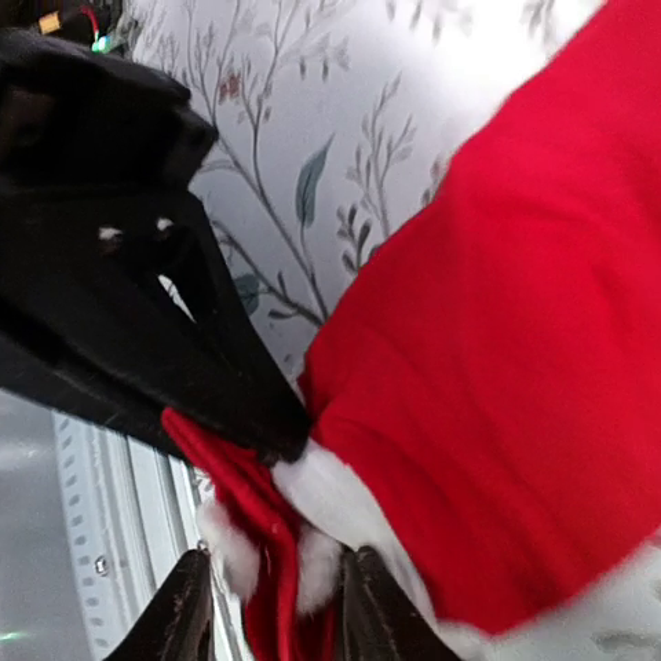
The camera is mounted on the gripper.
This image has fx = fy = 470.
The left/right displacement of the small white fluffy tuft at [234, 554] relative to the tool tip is 0.009 metres left.
